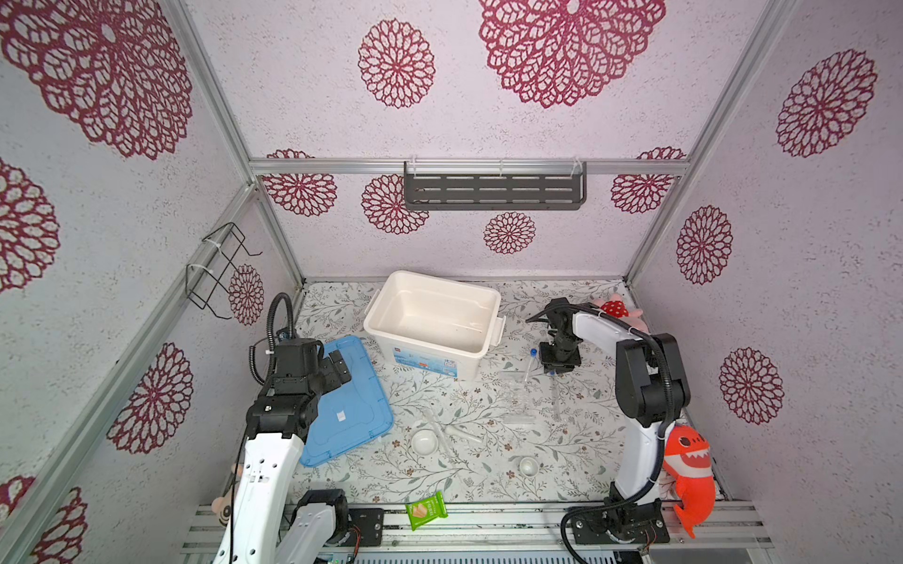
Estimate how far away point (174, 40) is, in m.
0.713
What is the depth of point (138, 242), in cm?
63.0
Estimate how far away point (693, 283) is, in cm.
98.2
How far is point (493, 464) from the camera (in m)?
0.845
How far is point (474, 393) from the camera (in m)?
0.962
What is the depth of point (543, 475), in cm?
82.9
